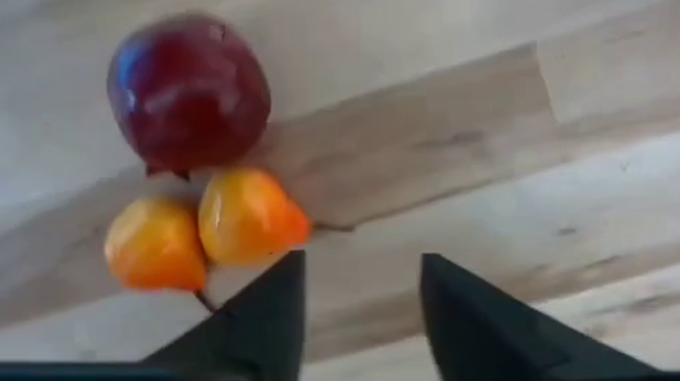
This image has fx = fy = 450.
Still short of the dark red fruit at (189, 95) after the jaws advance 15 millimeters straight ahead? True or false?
True

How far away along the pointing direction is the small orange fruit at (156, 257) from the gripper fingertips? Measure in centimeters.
Projected onto the approach axis, the distance from the fingertips to the small orange fruit at (156, 257) comes to 3.1 centimeters.

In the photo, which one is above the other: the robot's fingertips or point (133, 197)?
Point (133, 197) appears above the robot's fingertips in the photo.

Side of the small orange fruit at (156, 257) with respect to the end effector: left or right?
To center on the small orange fruit at (156, 257), the arm must translate left.

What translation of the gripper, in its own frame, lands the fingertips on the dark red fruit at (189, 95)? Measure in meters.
The TCP reaches the dark red fruit at (189, 95) after a tool-frame translation of 0.047 meters to the left, 0.040 meters up and 0.030 meters forward.

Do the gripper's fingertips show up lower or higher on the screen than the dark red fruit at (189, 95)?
The gripper's fingertips are lower in the picture.

